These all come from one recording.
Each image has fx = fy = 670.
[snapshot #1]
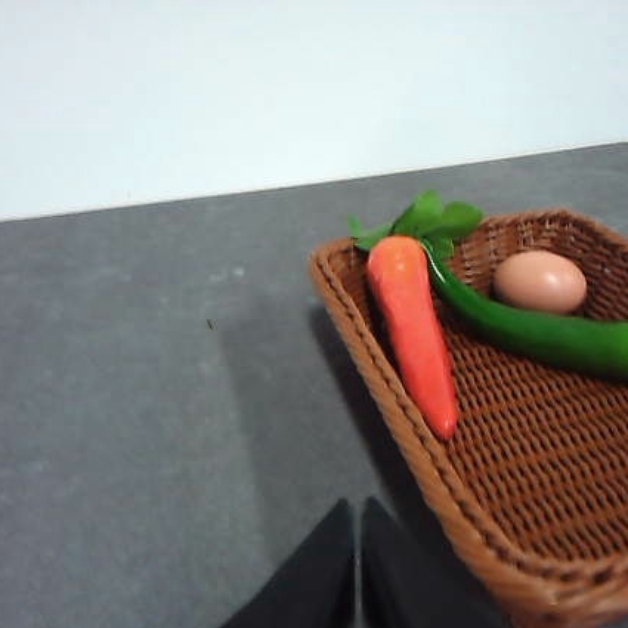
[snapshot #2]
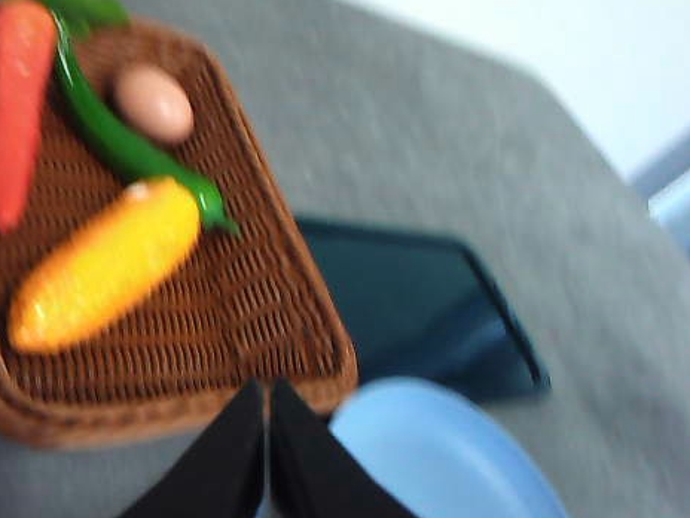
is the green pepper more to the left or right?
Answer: left
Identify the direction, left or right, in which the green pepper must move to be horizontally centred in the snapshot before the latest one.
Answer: left
